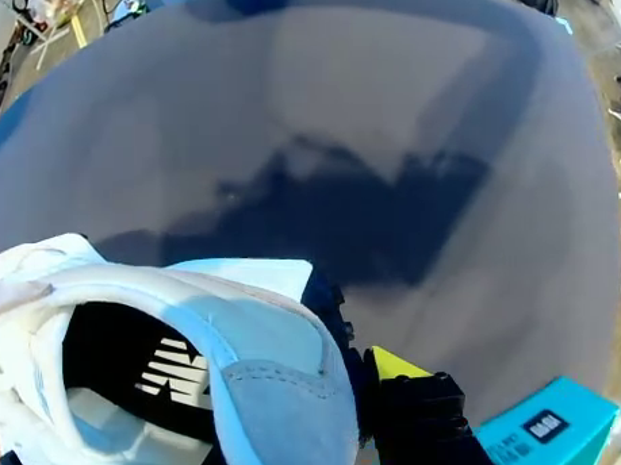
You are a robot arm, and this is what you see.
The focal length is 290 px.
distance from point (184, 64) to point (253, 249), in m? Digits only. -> 0.220
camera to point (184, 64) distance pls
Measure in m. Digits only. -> 0.255
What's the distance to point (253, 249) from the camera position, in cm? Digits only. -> 26.4
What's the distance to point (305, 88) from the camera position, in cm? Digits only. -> 26.3
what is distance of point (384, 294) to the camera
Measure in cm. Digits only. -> 27.0
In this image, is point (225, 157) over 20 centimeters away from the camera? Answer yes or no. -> Yes.
